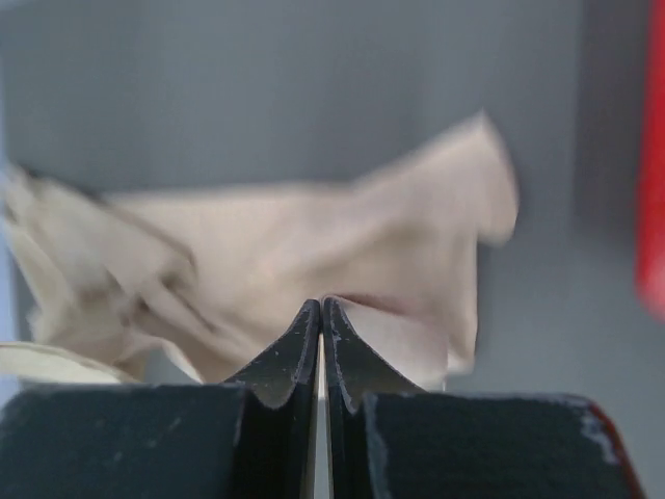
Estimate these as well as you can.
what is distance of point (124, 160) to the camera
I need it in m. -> 0.436 meters
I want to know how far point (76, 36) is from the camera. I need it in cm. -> 45.3 centimeters
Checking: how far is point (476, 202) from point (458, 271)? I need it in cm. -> 5.1 centimeters
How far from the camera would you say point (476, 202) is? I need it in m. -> 0.284 meters
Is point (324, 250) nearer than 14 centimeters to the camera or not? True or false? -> false
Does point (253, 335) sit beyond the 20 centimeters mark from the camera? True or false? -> true
